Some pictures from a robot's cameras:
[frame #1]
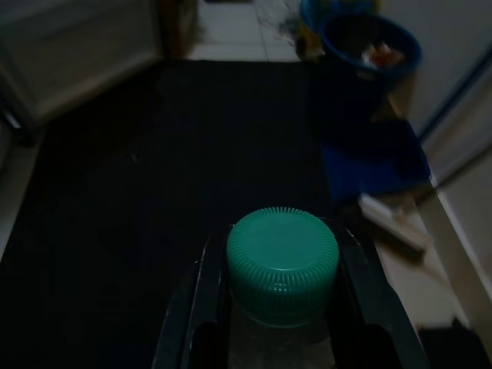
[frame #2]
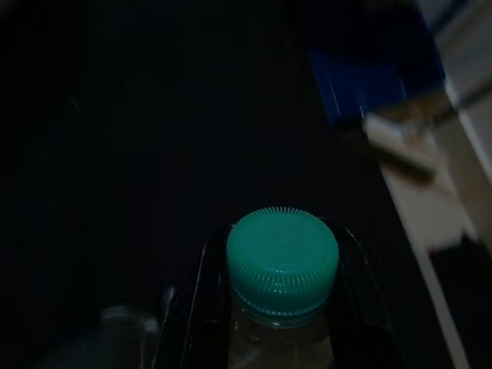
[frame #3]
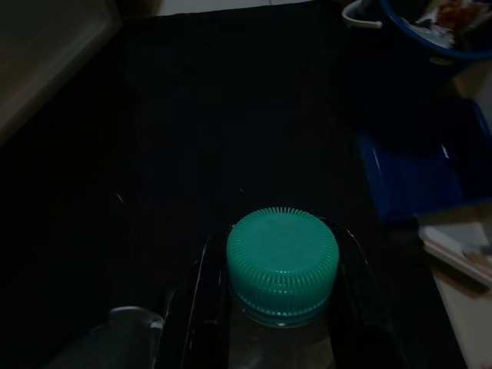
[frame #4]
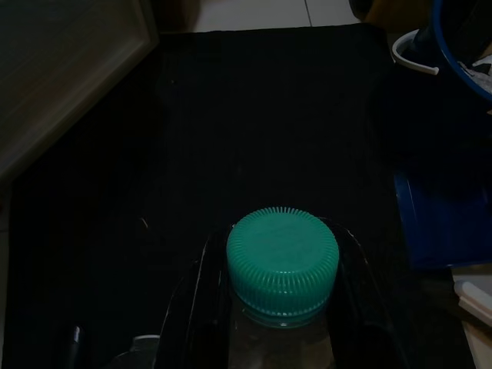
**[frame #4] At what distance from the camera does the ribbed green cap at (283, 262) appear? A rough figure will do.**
7 cm

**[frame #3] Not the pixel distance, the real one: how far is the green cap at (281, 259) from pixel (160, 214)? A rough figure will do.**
63 cm

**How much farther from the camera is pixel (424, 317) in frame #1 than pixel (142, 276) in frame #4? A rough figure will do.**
13 cm

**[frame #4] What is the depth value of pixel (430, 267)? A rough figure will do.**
67 cm

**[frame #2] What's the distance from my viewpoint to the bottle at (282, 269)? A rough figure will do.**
7 cm

